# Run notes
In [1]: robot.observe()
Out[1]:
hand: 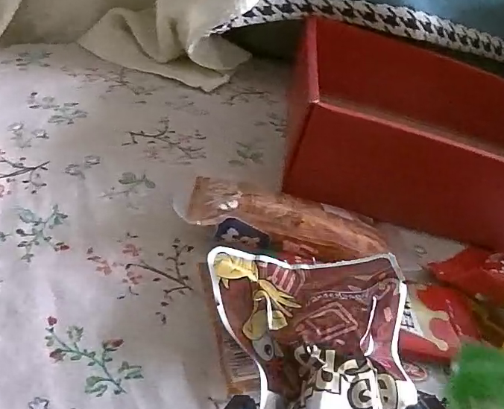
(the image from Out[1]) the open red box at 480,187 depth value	32.8 cm
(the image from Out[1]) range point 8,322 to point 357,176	21.2 cm
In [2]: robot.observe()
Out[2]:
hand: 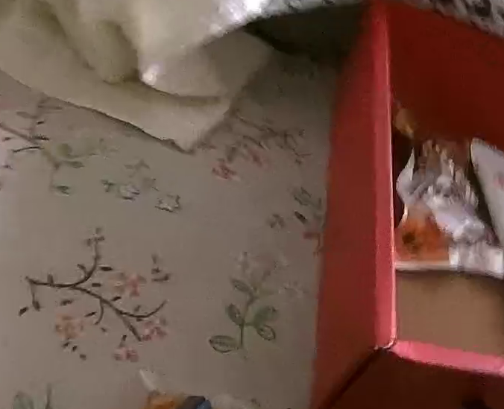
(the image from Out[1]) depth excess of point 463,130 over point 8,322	24.7 cm
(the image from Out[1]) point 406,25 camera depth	43.6 cm
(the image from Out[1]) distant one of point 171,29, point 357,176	point 171,29
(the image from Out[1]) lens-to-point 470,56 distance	48.5 cm
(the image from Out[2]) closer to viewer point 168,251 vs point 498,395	point 498,395
